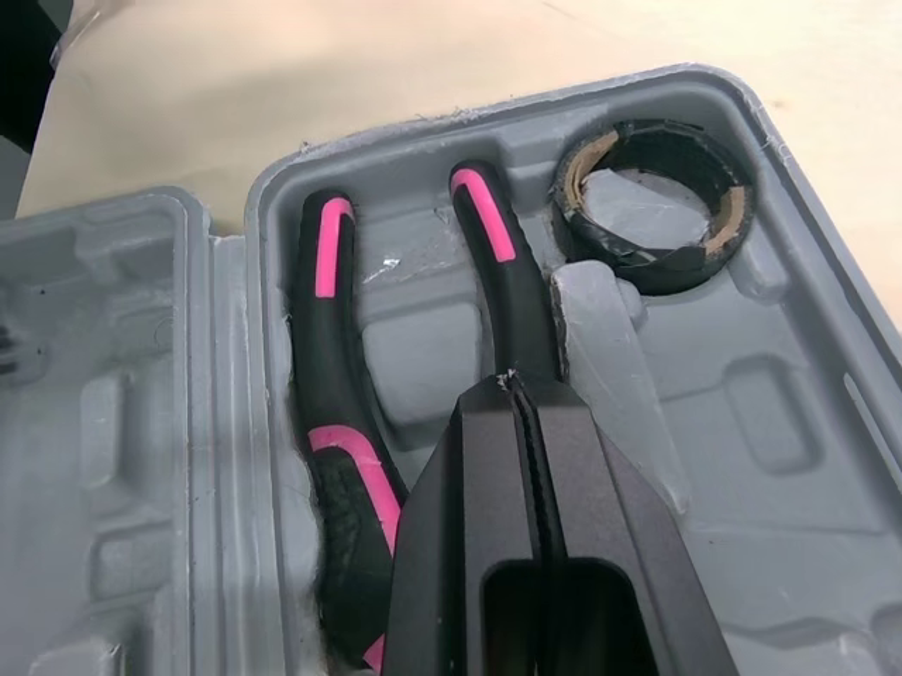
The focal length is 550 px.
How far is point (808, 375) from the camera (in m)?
0.108
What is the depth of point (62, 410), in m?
0.123
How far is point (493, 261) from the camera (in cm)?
11.9
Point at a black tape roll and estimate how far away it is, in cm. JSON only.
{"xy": [668, 148], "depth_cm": 12.9}
